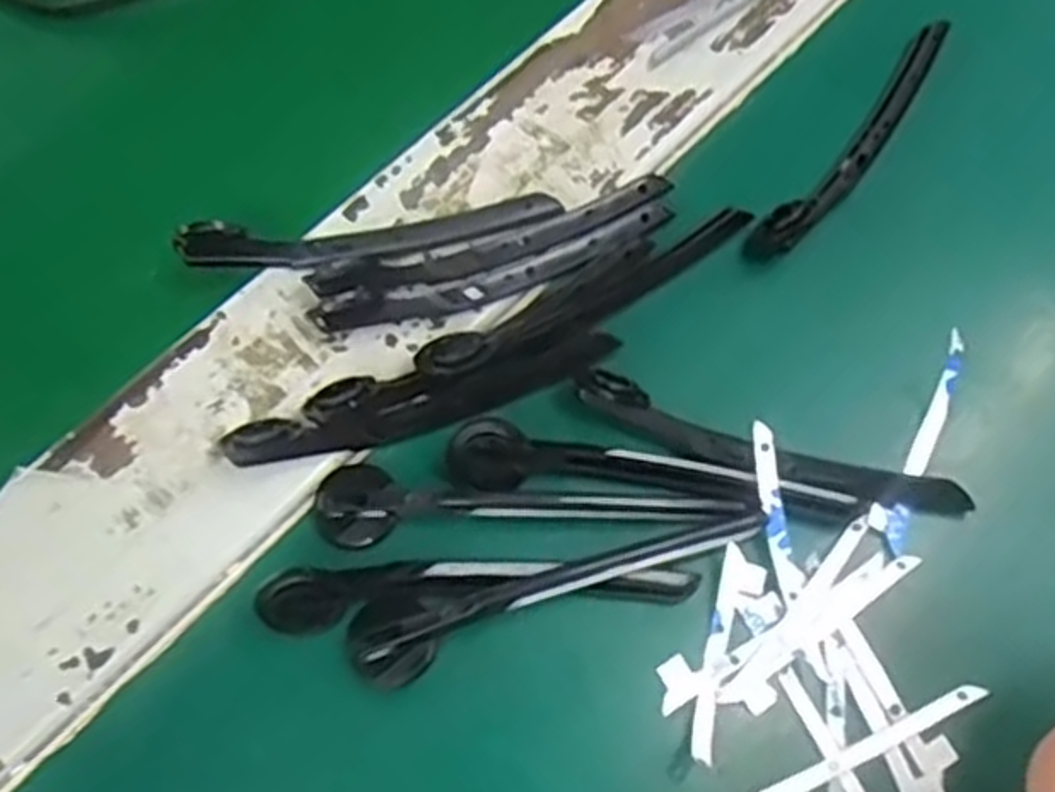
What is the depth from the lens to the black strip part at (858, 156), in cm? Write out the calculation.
Edge pixels: (949, 28), (753, 262)
Actual size across the line of sight ≈ 6.3 cm
Size in pixels = √((949 - 753)² + (262 - 28)²) = 305 px
Focal length ≈ 1080 px
Depth = focal length · actual size / size in pixels = 1080 · 6.3 / 305 = 22.3 cm
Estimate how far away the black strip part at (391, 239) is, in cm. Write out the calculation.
Edge pixels: (173, 244), (563, 211)
Actual size across the line of sight ≈ 7.6 cm
Size in pixels = √((563 - 173)² + (244 - 211)²) = 391 px
Depth = focal length · actual size / size in pixels = 1080 · 7.6 / 391 = 21.0 cm
